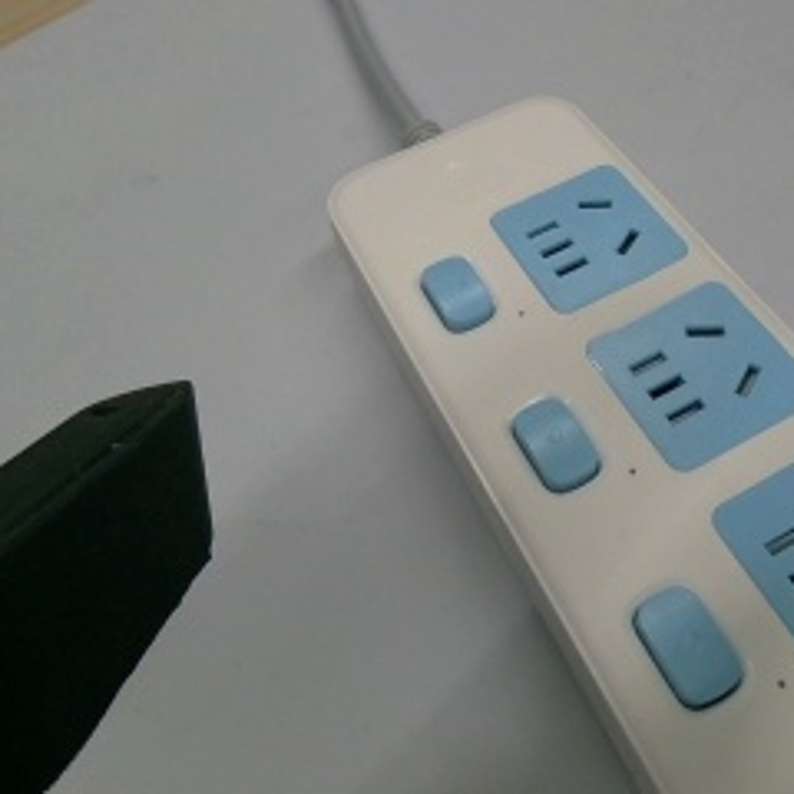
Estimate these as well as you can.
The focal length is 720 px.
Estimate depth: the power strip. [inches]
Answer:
5.2 inches
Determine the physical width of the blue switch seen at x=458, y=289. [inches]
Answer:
0.5 inches
